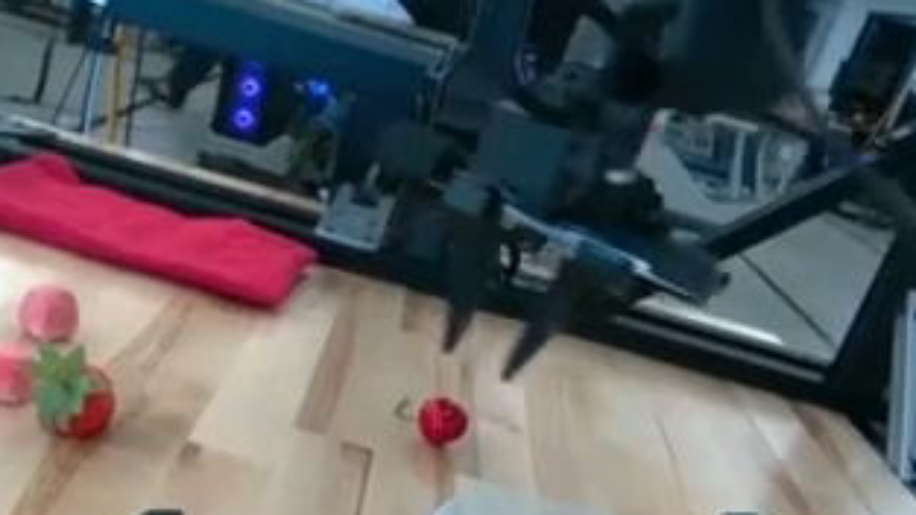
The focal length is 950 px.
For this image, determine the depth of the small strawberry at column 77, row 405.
0.448 meters.
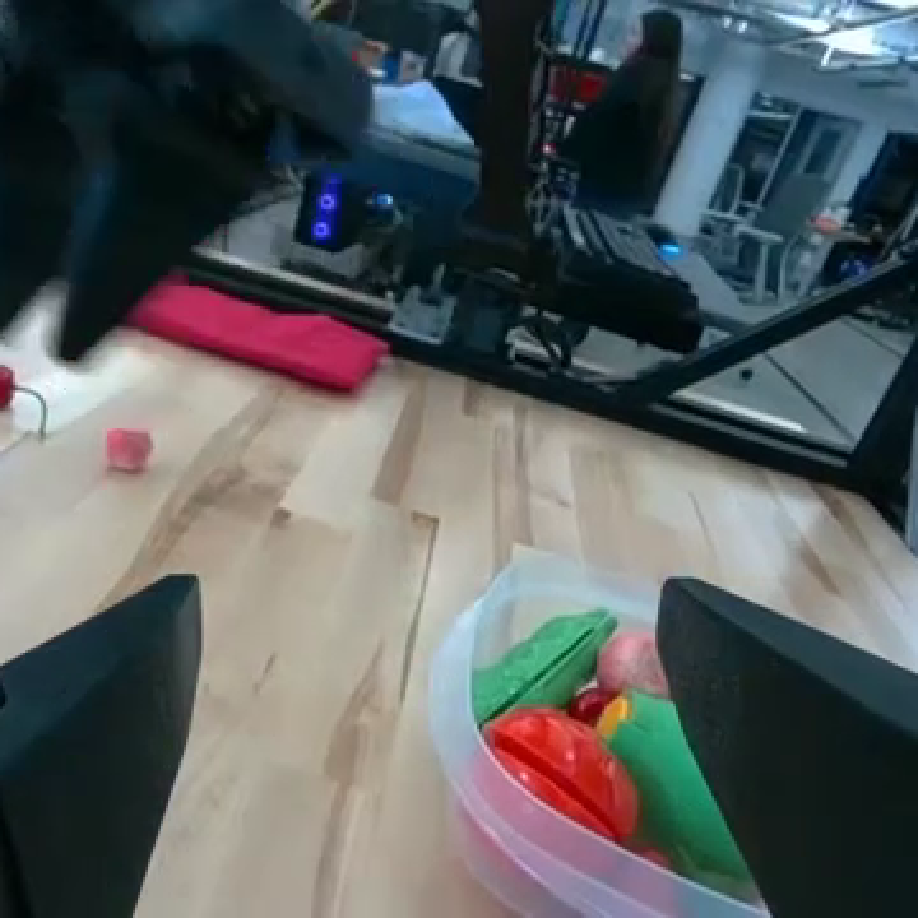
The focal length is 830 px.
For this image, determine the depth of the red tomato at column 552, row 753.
0.263 meters.
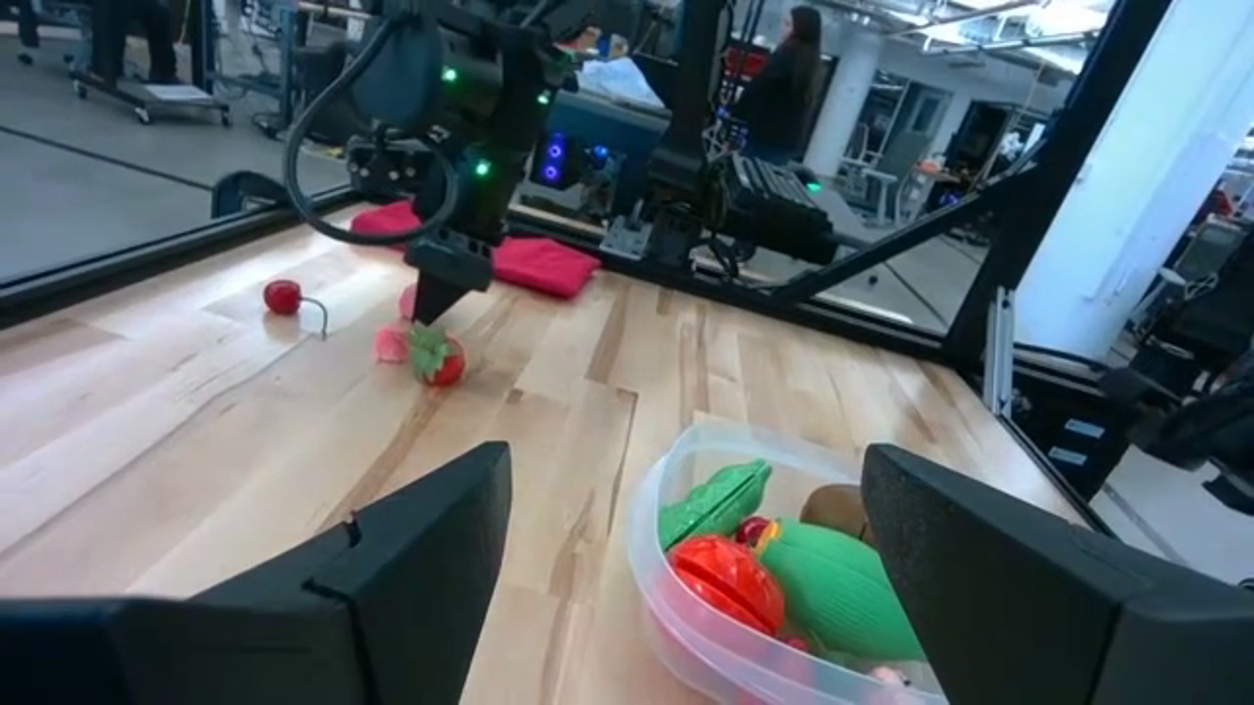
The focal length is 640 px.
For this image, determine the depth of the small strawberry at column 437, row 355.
0.448 meters.
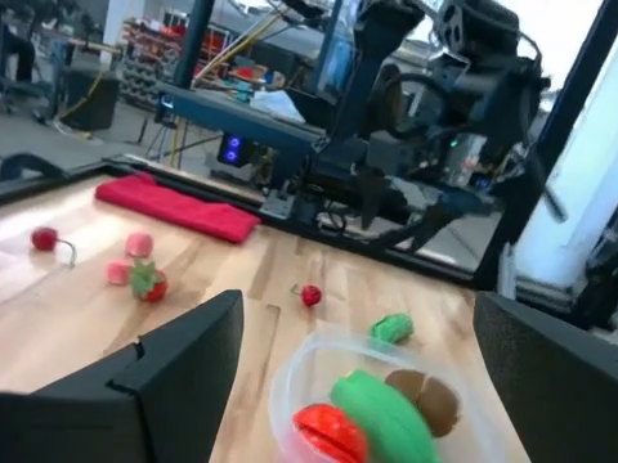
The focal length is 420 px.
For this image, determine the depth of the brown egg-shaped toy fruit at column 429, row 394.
0.356 meters.
